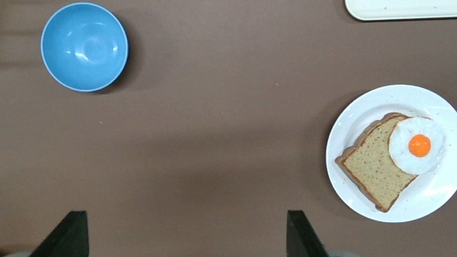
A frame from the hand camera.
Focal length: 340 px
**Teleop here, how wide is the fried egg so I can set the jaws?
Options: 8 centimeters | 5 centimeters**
8 centimeters

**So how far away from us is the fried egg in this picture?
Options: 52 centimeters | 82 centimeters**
52 centimeters

